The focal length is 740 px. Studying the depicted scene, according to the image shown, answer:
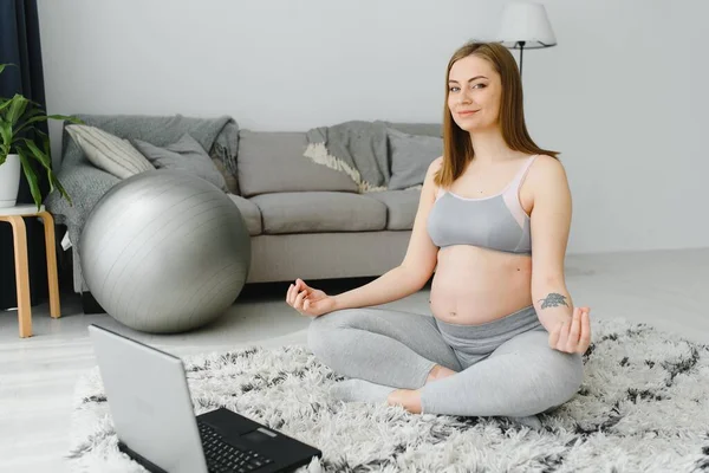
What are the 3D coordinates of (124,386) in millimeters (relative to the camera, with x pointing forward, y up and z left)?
(1280, -258, 397)

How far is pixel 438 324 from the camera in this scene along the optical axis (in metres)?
1.77

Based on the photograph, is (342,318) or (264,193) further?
(264,193)

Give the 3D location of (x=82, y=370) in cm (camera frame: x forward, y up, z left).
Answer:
(217, -39, 80)

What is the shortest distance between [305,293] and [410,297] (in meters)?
1.65

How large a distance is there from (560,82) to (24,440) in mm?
3796

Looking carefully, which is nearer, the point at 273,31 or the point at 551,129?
the point at 273,31

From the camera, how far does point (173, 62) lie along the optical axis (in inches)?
147

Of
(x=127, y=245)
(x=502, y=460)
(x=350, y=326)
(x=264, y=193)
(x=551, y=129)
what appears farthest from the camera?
(x=551, y=129)

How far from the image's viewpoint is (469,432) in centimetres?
151

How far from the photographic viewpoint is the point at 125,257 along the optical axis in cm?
237

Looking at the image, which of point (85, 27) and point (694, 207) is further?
point (694, 207)

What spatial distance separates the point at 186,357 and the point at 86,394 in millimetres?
361

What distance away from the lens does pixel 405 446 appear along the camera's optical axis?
1445mm

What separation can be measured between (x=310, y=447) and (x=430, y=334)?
0.48 m

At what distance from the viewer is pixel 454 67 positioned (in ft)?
5.41

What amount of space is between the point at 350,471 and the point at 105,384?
48 centimetres

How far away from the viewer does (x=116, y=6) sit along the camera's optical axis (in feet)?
11.8

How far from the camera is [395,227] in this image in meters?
3.25

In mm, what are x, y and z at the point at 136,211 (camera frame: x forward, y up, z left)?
(2398, 82, 706)

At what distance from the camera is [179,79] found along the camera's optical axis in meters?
3.75

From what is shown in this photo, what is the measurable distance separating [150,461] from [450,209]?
32.5 inches

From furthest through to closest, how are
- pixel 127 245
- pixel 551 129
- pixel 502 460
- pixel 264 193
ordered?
1. pixel 551 129
2. pixel 264 193
3. pixel 127 245
4. pixel 502 460
